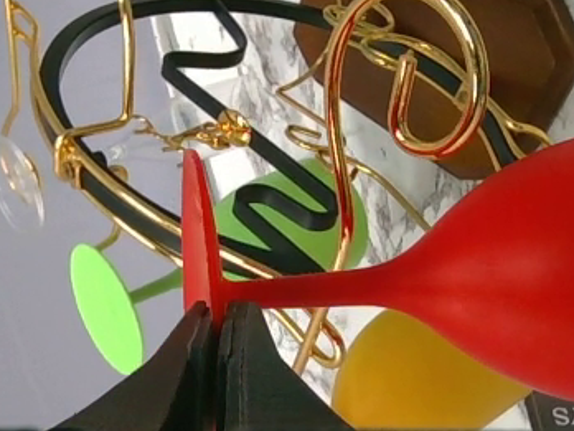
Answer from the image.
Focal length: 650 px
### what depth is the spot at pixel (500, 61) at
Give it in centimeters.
I'd say 41.9 cm.

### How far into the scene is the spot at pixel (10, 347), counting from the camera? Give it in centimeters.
Depth: 59.3 cm.

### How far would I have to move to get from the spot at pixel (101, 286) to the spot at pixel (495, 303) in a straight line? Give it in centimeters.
Best guess: 23.1 cm.

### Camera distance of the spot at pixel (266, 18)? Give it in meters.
Depth: 0.567 m.

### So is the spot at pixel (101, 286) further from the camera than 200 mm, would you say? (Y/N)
Y.

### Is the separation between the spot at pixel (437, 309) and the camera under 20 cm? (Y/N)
Y.

